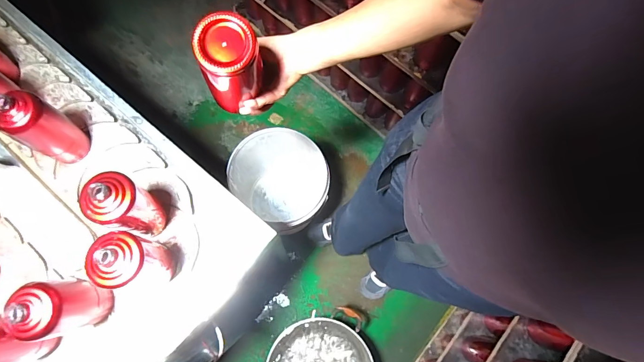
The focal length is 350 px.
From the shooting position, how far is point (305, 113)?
150.9 cm

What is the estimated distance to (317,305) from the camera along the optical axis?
1360mm

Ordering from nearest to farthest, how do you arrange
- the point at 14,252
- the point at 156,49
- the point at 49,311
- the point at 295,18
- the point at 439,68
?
the point at 49,311
the point at 14,252
the point at 439,68
the point at 295,18
the point at 156,49

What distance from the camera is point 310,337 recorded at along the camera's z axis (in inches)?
45.14

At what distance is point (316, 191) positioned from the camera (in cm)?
118.9

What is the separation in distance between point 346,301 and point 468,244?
44.29 inches

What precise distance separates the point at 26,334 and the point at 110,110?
47.2 cm

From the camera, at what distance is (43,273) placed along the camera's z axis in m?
0.640

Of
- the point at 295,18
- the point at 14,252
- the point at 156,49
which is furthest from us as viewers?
the point at 156,49

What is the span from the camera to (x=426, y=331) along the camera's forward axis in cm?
139.3

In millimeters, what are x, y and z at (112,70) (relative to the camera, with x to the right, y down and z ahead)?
(-966, -510, 1589)

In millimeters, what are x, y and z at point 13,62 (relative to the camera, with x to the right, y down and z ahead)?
(-693, -265, 762)

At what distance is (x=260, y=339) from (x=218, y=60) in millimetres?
1138

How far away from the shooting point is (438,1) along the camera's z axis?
0.403 m

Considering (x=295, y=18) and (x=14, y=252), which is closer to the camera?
(x=14, y=252)

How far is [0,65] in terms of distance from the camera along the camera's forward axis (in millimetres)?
730

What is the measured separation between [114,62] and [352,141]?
1.158 metres

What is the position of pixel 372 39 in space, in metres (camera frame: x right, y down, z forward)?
(0.065, -0.183, 0.466)

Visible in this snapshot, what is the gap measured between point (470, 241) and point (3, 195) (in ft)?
2.799

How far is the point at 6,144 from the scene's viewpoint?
2.332ft

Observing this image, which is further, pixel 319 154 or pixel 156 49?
pixel 156 49

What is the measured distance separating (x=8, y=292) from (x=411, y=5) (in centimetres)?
82.6

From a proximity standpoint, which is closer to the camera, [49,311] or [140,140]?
[49,311]
